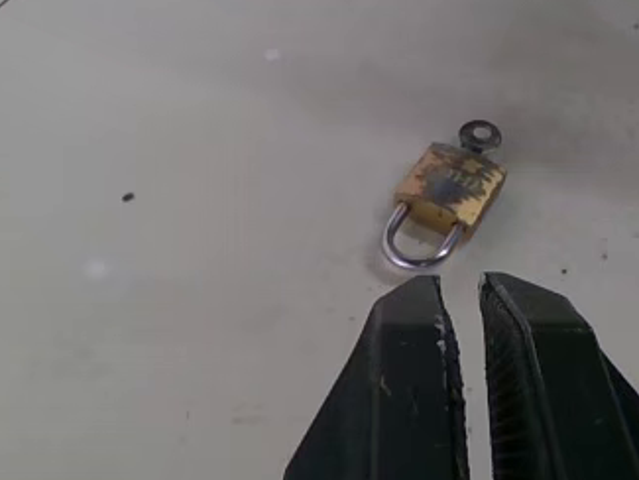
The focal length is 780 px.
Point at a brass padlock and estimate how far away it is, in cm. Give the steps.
Position in the image: (451, 187)
Endpoints: (411, 170), (480, 222)
Size in pixels = √((480 − 411)² + (222 − 170)²) = 86 px
Real size ≈ 2.4 cm
Distance = focal length × real size ÷ size in pixels = 780 × 2.4 ÷ 86 = 21.8 cm
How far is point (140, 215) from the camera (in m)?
0.21
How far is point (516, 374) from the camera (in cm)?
7.5
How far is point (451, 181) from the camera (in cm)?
20.9
